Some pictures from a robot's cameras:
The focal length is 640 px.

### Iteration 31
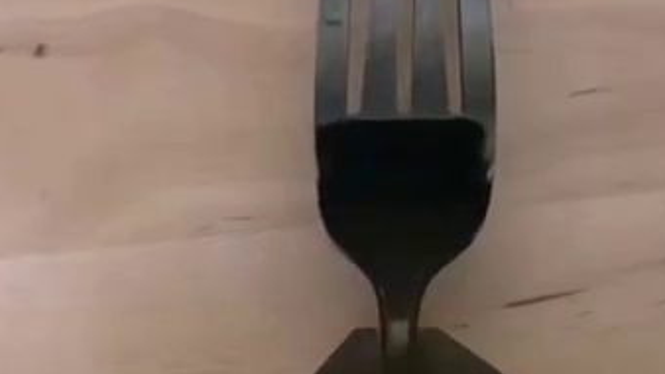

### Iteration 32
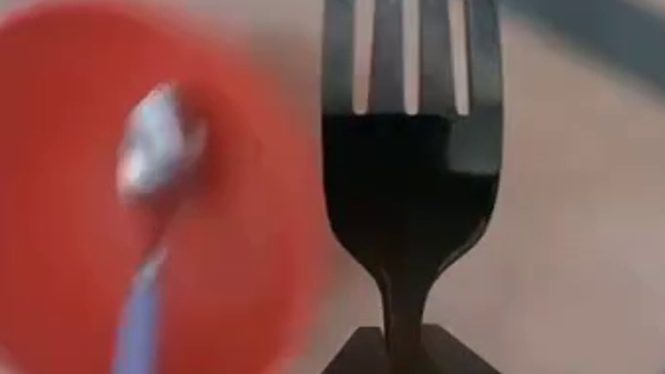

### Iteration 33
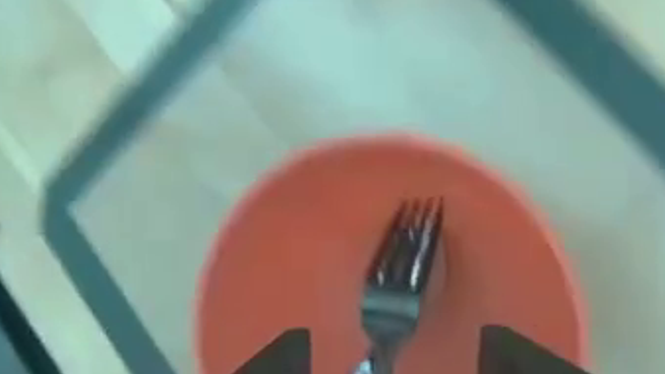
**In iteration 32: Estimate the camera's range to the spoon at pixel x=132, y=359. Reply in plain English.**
Close to 21.5 centimeters.

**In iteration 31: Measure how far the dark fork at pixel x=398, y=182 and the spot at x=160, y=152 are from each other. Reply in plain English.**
Roughly 4.0 centimeters.

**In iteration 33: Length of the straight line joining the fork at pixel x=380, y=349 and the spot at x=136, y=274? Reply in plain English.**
Roughly 16.3 centimeters.

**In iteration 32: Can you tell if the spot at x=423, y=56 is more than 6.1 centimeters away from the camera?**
Yes

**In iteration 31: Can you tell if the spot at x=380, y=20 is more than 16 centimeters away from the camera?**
No

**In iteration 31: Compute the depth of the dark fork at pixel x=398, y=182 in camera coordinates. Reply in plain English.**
Looks like 9.3 centimeters.

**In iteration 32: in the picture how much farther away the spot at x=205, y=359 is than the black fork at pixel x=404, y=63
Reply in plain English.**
The spot at x=205, y=359 is farther by 13.2 centimeters.

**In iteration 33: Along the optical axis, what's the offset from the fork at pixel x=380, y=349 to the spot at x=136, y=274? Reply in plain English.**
My estimate is 10.3 centimeters.

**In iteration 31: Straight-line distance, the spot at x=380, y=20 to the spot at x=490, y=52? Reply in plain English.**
The distance is about 1.7 centimeters.

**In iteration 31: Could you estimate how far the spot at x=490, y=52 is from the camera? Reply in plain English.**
It's 9.6 centimeters away.

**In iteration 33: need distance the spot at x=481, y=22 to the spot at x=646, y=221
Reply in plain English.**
11.0 centimeters or so.

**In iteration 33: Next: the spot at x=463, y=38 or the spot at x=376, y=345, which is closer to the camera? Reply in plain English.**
The spot at x=376, y=345, I think.

